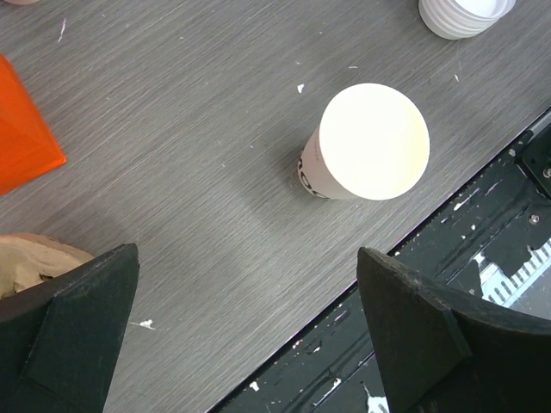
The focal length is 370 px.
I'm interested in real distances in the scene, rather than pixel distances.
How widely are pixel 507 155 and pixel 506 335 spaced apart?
0.441 metres

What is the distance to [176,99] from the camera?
0.364 metres

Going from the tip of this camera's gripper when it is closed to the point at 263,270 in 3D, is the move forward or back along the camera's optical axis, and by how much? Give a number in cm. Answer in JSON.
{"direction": "forward", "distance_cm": 21.6}

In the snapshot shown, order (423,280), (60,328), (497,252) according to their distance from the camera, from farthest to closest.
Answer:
(497,252)
(423,280)
(60,328)

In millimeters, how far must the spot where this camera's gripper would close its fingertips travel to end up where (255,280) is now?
220

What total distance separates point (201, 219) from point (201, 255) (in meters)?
0.035

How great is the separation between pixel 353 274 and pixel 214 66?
25.4 centimetres

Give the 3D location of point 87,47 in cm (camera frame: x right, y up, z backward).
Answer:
(-18.4, 15.5, -35.0)

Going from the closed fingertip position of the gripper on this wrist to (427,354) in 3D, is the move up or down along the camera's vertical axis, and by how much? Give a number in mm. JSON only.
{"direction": "down", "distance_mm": 17}

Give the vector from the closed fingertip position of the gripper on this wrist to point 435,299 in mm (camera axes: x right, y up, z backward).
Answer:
(50, -3, 59)

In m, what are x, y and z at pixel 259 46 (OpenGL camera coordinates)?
(-0.017, 0.168, -0.388)

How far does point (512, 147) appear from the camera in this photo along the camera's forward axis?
43.9 cm

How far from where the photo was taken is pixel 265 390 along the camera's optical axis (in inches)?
13.91

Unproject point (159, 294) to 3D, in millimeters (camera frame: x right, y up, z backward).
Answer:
(-109, -83, -342)

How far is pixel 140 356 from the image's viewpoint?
0.333m

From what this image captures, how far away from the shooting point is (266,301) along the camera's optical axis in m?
0.363

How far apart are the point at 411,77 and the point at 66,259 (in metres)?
0.387

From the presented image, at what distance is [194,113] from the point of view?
36.6cm

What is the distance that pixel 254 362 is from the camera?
35.4cm

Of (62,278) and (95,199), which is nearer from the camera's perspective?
(62,278)

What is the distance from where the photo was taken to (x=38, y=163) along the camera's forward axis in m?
0.302

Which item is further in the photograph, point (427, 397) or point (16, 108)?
point (16, 108)

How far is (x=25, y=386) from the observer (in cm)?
7.2

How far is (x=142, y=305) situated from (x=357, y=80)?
319 millimetres

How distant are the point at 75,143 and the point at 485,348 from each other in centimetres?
36.3

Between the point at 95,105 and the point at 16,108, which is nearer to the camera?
the point at 16,108

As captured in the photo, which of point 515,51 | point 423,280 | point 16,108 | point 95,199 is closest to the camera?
point 423,280
